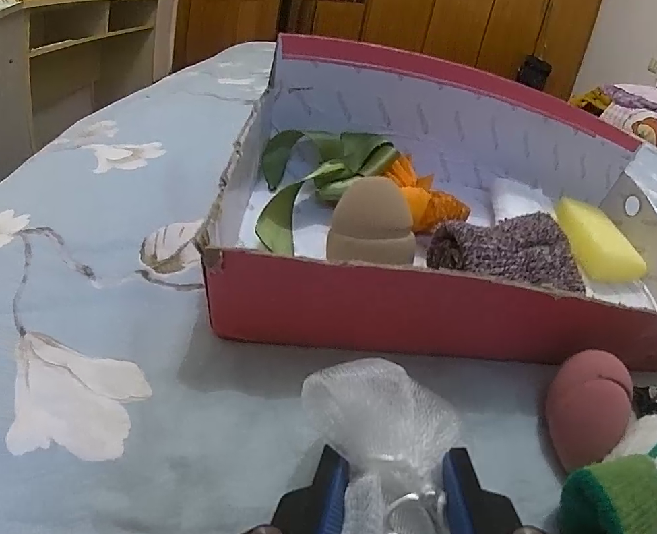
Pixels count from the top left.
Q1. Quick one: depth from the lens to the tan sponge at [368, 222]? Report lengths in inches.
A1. Estimated at 6.9 inches.

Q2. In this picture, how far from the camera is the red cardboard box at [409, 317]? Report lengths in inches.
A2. Depth: 6.0 inches.

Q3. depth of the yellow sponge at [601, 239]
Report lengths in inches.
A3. The camera is 9.1 inches from the yellow sponge at [601, 239].

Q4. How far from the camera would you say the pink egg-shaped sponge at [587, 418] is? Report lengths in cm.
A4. Looks like 12.2 centimeters.

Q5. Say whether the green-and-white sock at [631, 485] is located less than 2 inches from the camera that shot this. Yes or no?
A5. no

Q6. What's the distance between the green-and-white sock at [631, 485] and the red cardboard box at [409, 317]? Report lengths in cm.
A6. approx 10.0 centimeters

